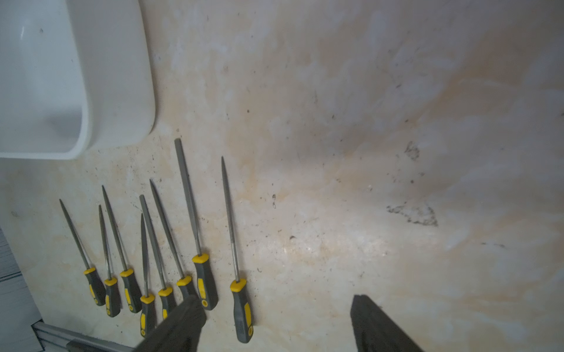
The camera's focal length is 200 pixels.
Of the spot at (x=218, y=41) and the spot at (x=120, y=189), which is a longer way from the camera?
The spot at (x=120, y=189)
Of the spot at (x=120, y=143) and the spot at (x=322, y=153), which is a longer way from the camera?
The spot at (x=120, y=143)
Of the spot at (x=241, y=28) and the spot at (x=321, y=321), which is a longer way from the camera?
The spot at (x=321, y=321)
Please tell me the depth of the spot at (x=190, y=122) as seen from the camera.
Approximately 18.3cm
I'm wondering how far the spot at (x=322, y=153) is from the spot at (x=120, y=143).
Approximately 17.6cm
